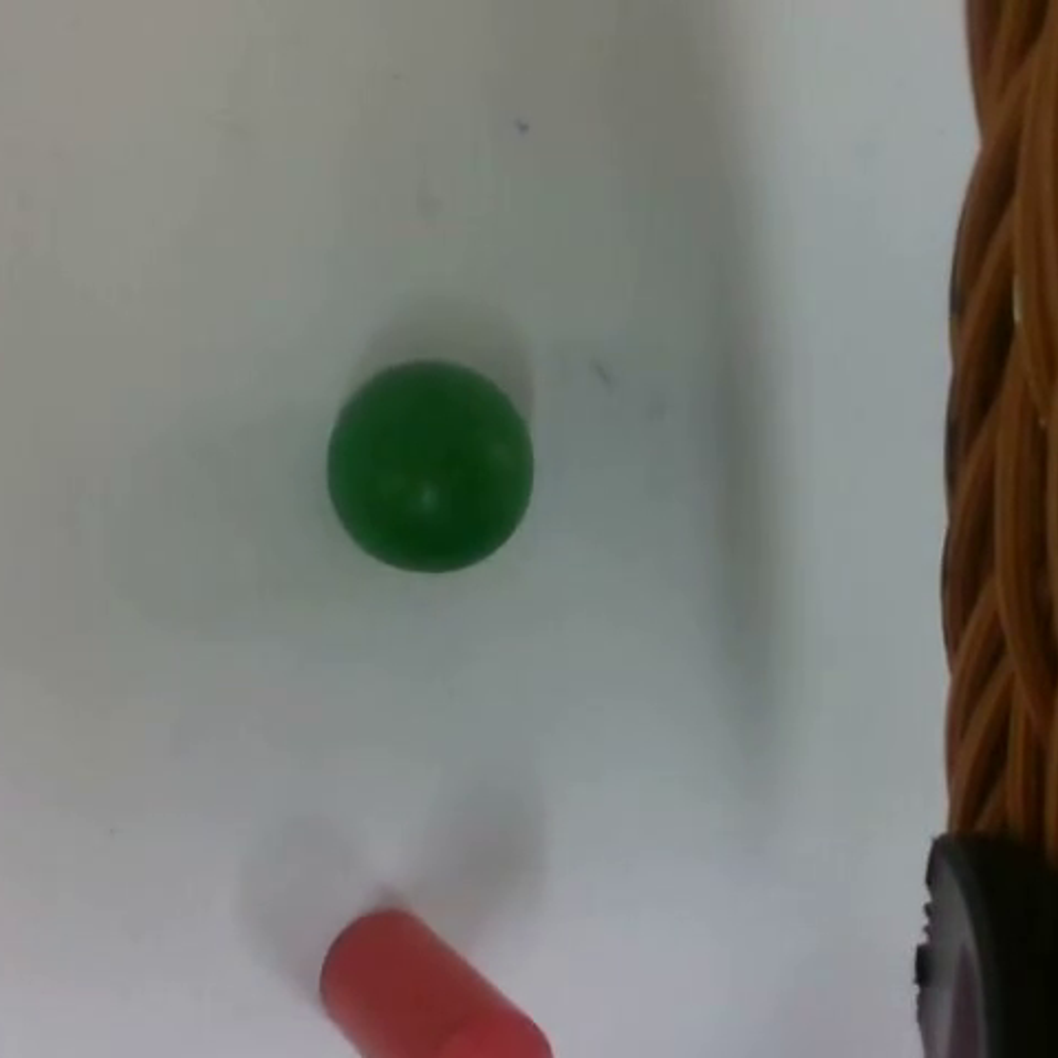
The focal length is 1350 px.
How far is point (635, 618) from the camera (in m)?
0.34
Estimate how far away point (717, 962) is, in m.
0.36
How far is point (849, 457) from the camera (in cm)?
36.5
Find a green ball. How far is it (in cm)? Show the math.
Position in the image: (428, 450)
Endpoints: (429, 362), (429, 571)
Span in the image = 571 − 362 = 209 px
Real span ≈ 4.4 cm
Distance = focal length × real span / span in the image = 1350 × 4.4 / 209 = 28.4 cm
